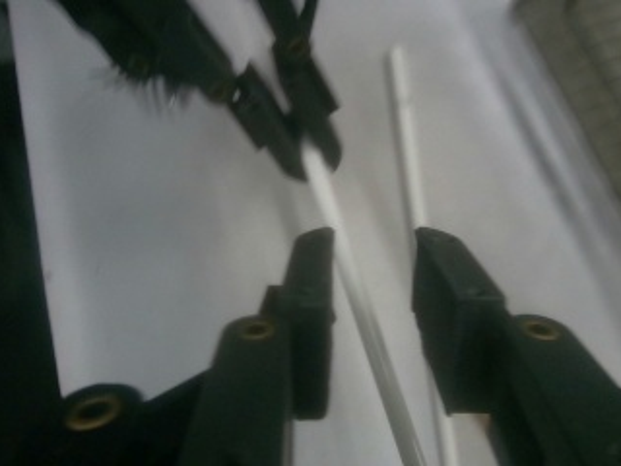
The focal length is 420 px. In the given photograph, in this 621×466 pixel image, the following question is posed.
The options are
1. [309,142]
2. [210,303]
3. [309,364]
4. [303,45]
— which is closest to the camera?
[309,364]

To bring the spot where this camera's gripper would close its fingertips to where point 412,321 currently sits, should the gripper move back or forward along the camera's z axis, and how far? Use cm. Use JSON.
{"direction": "forward", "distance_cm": 5.9}

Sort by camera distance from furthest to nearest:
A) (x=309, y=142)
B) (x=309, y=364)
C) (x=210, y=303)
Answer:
(x=210, y=303) → (x=309, y=142) → (x=309, y=364)

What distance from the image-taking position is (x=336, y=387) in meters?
0.166

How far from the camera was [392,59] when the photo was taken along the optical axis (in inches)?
8.03

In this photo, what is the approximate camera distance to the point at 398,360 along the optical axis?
0.547 feet

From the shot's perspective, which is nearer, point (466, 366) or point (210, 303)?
point (466, 366)

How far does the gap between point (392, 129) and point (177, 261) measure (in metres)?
0.113

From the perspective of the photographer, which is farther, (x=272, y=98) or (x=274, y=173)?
(x=274, y=173)

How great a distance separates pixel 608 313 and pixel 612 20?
0.114 metres

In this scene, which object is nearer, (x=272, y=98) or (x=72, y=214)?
(x=272, y=98)

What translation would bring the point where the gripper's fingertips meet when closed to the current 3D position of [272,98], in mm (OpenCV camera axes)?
(-29, -53, 36)

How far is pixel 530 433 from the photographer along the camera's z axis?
5.6 cm

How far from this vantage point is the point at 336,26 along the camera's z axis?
0.693 feet

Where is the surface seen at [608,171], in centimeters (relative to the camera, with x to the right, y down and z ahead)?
(13.0, -2.7, 17.5)

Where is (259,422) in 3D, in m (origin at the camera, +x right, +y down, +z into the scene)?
(-0.006, 0.023, 0.052)

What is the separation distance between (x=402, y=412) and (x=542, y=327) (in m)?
0.108

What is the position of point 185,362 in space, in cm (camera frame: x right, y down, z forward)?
(-5.0, 5.2, 17.2)

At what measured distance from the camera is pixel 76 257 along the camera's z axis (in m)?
0.187

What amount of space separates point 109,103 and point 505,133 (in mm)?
187

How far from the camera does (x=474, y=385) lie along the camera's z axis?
75 mm

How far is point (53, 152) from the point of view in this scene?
0.202 metres

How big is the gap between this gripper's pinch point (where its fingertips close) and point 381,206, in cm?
7.7

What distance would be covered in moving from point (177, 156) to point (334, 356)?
0.114 m

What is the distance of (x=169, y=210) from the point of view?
190 millimetres

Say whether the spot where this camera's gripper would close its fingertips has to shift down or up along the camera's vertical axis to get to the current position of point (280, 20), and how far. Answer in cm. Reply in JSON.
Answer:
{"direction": "up", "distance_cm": 6.9}

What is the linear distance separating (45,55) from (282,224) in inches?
5.86
